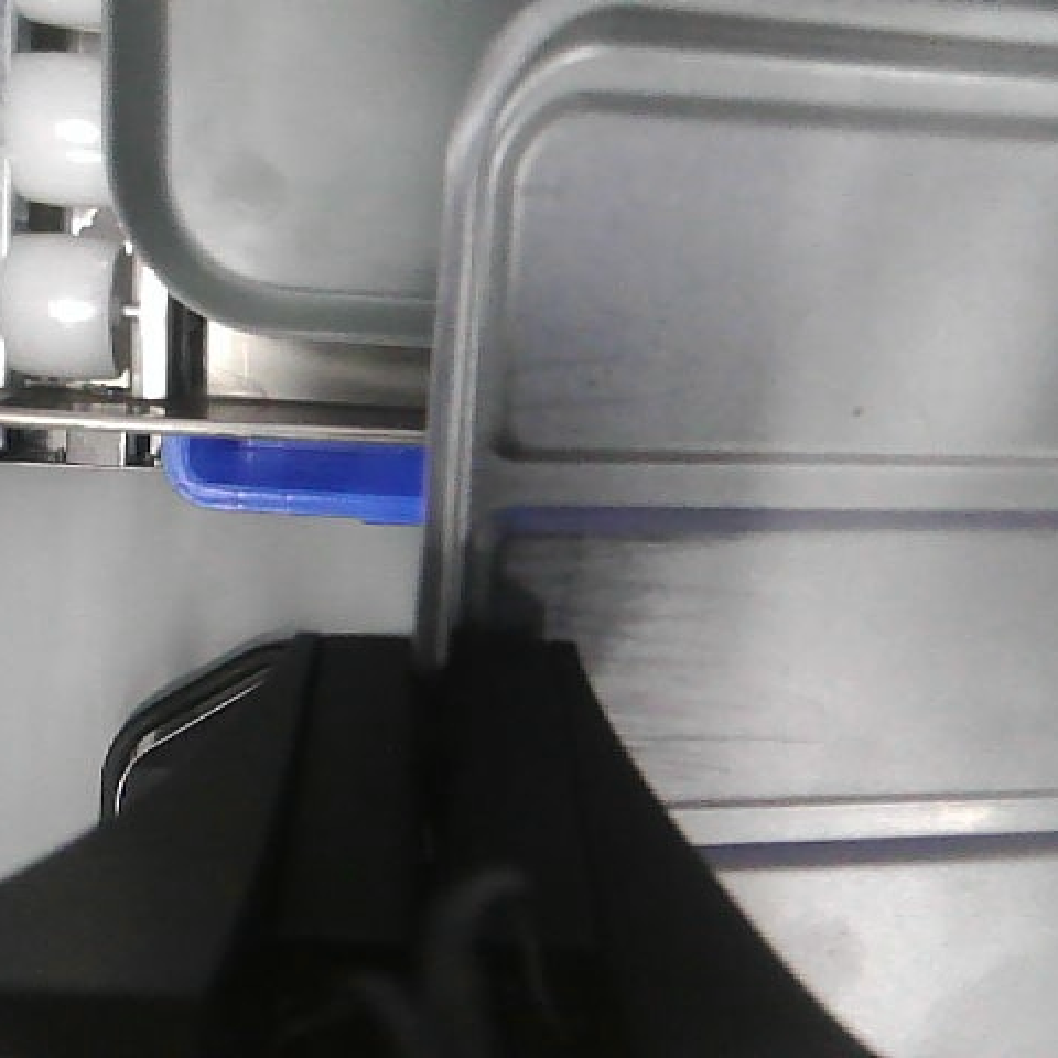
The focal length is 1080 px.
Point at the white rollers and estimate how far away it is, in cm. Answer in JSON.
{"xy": [51, 113], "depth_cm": 24.7}
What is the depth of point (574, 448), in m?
0.131
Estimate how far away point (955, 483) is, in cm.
14.0
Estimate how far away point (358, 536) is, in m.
0.988
